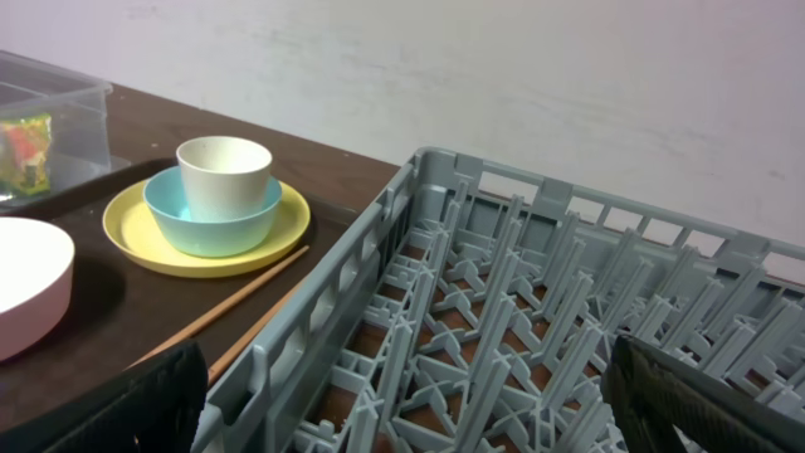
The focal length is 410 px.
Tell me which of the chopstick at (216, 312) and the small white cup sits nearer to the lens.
chopstick
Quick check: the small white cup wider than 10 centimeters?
No.
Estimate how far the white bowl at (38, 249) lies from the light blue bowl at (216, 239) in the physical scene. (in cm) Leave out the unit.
12.0
